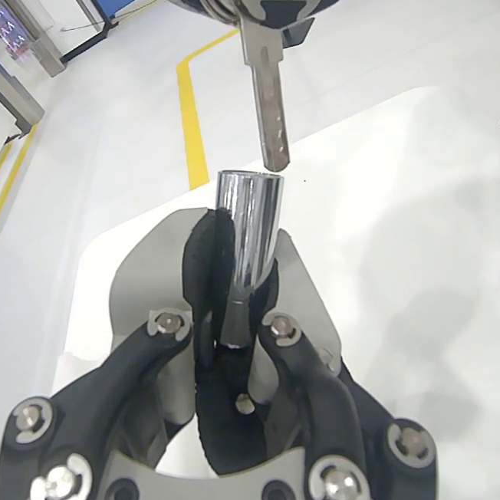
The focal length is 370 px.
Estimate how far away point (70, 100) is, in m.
3.644
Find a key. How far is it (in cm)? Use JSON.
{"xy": [261, 43], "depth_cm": 9.1}
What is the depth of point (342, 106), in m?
1.611
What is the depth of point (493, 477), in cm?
23.4
